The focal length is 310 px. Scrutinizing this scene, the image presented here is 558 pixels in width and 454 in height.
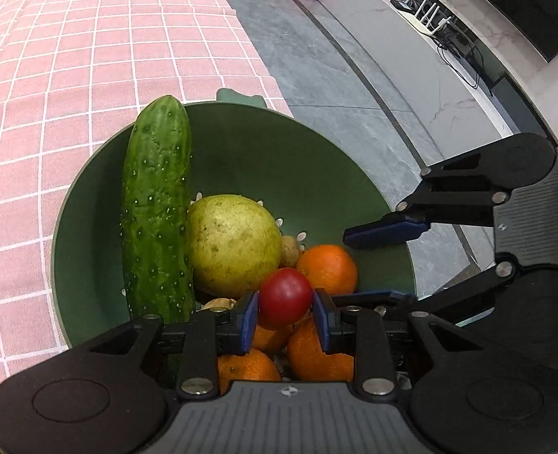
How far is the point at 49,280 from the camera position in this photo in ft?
0.533

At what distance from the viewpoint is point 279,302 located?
14.2cm

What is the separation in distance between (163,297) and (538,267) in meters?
0.165

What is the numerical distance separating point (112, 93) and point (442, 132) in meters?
1.347

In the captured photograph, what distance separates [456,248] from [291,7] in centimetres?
147.2

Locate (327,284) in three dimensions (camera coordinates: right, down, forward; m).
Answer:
(0.031, 0.036, 0.189)

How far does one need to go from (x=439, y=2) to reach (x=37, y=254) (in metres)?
1.858

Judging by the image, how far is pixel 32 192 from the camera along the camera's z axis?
178 mm

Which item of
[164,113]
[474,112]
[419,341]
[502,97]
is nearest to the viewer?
[419,341]

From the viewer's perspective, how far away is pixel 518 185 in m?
0.113

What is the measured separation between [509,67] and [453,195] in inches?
59.10

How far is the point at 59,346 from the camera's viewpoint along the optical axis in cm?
14.8

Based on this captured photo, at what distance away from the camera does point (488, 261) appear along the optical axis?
1.044 m

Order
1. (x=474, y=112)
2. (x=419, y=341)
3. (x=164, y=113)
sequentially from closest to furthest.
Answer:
(x=419, y=341) < (x=164, y=113) < (x=474, y=112)

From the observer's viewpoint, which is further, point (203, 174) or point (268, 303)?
point (203, 174)

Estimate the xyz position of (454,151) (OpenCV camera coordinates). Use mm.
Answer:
(777, -332, 1172)

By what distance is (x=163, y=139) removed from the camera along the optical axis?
0.133 m

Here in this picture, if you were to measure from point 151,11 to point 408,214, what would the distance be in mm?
415

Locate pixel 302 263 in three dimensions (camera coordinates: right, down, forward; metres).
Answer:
(0.016, 0.024, 0.203)

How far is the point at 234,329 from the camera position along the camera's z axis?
104 millimetres

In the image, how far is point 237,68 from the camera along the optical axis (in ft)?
1.068

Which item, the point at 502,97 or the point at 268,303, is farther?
the point at 502,97

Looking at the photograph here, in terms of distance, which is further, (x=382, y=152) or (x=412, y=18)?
(x=412, y=18)
